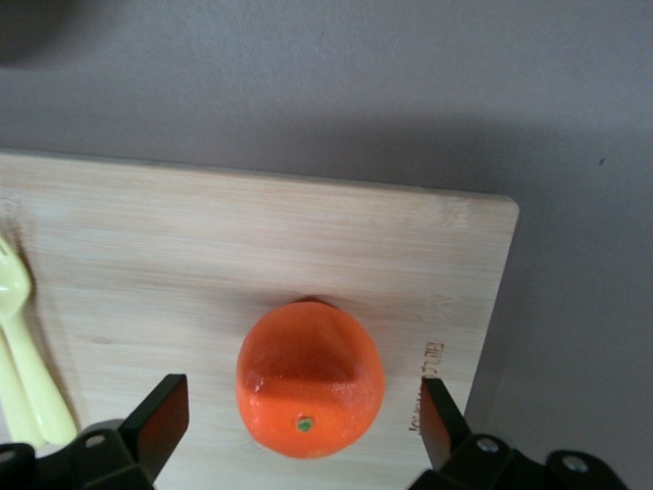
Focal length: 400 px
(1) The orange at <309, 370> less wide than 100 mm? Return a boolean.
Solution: True
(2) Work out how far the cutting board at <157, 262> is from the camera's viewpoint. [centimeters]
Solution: I'd estimate 21.5 cm.
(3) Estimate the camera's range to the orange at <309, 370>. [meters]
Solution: That's 0.174 m.
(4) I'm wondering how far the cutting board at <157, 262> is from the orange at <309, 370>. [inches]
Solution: About 4.1 in apart.
